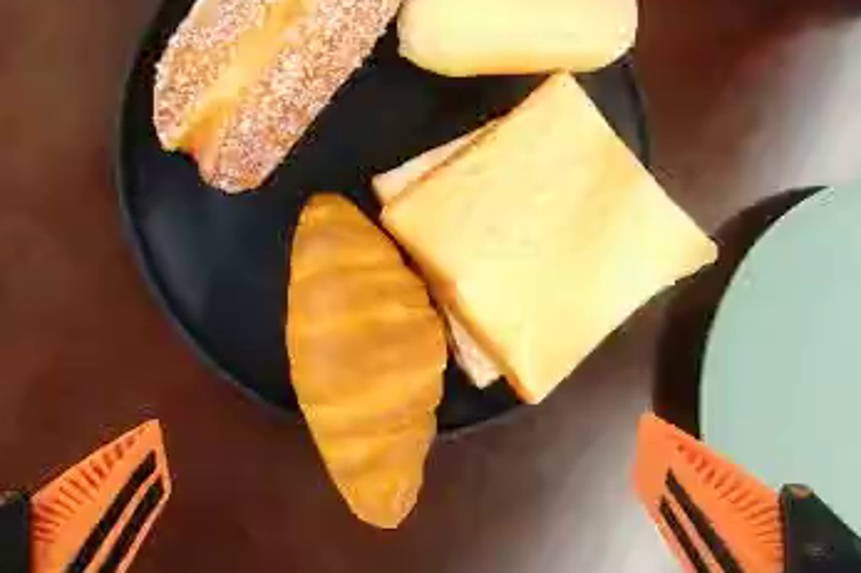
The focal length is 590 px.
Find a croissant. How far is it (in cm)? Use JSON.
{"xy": [368, 353], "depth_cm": 23.1}
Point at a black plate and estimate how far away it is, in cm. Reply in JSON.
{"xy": [209, 246], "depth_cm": 26.4}
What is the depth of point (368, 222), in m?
0.26
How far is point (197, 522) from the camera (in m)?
0.27
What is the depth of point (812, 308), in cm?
33.6
